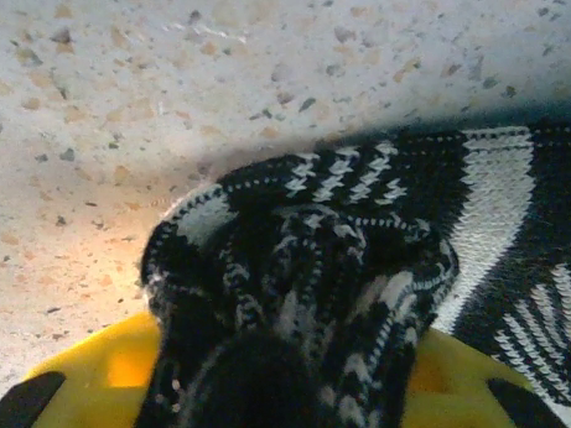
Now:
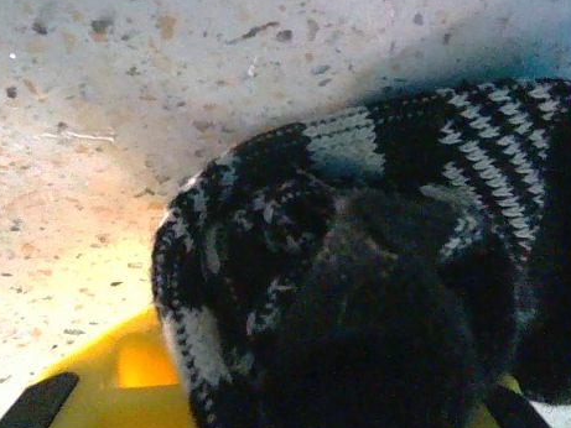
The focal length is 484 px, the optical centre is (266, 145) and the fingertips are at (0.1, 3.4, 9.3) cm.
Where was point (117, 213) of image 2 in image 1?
[226, 138]
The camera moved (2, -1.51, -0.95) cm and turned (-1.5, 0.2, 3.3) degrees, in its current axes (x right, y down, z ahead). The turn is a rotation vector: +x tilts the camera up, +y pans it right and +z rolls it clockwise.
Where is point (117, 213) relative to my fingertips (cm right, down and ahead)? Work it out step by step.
Match in image 1: (226, 138)
Lens distortion: small
With the camera's turn undone = (226, 138) rotated by (1.5, -0.2, -3.3) degrees = (224, 128)
Disparity in x = 224 − 117 = 107 px
Pixels from centre = 224 − 266 = -42 px
Depth = (focal length × move right − pixels from centre × move ahead) / disparity = (484 × 2 − (-42) × (-0.95)) / 107 = (968 − 39.9) / 107 = 928.1 / 107 = 8.7 cm
Right of the camera = (x − centre x) × depth / focal length = (117 − 266) × 8.7 / 484 = -2.7 cm
Down from the camera = (y − centre y) × depth / focal length = (213 − 145) × 8.7 / 484 = 1.2 cm
Offset = (right, down, depth) − fingertips = (-2.7, 1.2, 8.7) − (0.1, 3.4, 9.3) = (-2.8, -2.2, -0.6) cm
Between the fingers? no
